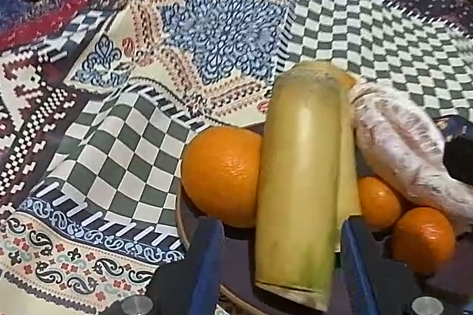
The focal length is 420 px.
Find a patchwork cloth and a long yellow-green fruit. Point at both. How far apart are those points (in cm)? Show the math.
Patchwork cloth: pixel (122, 66), depth ≈ 31.7 cm
Long yellow-green fruit: pixel (301, 180), depth ≈ 18.4 cm
Gap in the image plane ≈ 15.7 cm
Depth gap = 31.7 - 18.4 = 13.3 cm
Total distance = sqrt(gap in the image plane^2 + depth gap^2) = sqrt(15.7^2 + 13.3^2) = 20.6 cm
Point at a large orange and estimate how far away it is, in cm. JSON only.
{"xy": [220, 175], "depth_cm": 20.6}
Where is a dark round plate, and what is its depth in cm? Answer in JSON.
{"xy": [464, 272], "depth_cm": 20.6}
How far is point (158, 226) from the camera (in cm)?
21.7
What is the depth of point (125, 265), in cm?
19.0
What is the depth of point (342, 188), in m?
0.213
